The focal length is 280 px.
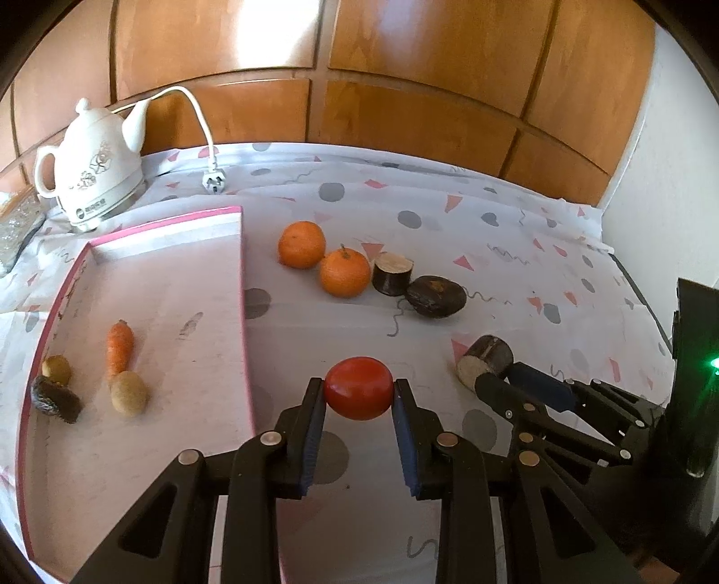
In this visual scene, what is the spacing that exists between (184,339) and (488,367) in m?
0.204

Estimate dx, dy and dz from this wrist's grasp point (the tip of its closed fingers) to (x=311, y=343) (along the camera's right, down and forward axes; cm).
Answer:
(-3.0, -1.4, 5.3)

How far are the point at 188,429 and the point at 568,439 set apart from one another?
198 mm

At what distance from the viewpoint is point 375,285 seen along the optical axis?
0.229 m

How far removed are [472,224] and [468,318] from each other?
181 mm

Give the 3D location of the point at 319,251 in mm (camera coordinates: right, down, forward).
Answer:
(-30, -50, 220)

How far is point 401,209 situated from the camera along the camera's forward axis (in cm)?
32.6

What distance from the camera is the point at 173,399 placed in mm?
137

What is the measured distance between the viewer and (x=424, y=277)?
224 mm

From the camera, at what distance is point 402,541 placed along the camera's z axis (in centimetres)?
10.9

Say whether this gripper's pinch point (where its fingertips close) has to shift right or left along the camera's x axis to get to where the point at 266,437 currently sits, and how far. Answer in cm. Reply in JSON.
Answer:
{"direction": "left", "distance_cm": 2.8}

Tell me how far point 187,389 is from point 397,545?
15.2cm

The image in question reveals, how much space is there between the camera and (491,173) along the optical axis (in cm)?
46.3

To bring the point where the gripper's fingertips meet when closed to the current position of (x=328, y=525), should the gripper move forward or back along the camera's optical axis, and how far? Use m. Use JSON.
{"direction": "back", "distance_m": 0.019}

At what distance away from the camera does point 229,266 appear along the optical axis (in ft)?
0.700

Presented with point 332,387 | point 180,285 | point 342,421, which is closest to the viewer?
point 332,387

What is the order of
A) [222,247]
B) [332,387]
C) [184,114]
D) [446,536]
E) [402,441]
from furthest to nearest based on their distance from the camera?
[184,114] > [222,247] > [332,387] > [402,441] > [446,536]

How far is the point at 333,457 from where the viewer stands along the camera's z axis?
137mm

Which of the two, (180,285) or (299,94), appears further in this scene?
(299,94)

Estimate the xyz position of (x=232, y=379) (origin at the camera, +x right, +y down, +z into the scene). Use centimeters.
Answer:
(-7.6, 4.1, 15.3)

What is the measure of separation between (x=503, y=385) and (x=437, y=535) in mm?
96

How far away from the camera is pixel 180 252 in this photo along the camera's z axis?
0.217 metres

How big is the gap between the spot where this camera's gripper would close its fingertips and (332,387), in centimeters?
2.1

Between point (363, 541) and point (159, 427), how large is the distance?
0.132 m

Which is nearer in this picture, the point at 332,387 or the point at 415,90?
the point at 332,387

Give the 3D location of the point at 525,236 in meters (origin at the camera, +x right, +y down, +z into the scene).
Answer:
(0.263, -0.118, 0.359)

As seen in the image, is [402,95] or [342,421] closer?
[342,421]
